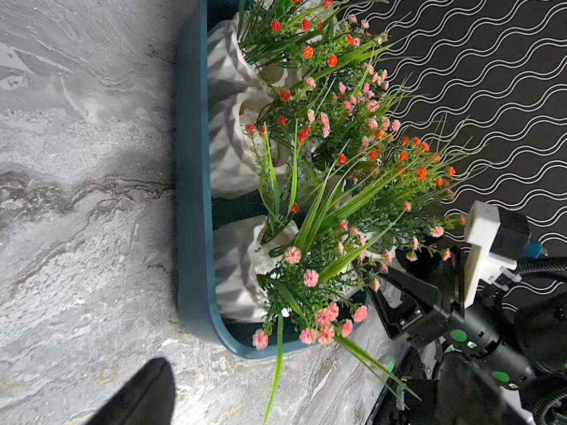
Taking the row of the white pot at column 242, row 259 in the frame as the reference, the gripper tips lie below it.
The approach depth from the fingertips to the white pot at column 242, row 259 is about 167 mm.
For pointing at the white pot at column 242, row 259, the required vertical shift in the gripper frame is down.
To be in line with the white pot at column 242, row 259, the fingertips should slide 55 mm left.
